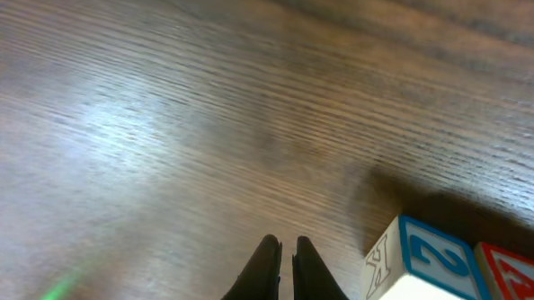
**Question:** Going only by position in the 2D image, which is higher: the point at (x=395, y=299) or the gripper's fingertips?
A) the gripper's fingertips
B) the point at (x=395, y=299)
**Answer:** A

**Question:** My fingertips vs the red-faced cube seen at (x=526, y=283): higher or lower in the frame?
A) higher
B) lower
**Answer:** A

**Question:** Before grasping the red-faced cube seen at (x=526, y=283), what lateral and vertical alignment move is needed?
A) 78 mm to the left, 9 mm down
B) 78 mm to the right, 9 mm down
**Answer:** B

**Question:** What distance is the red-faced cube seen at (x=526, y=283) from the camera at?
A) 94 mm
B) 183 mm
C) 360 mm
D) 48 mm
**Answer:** A

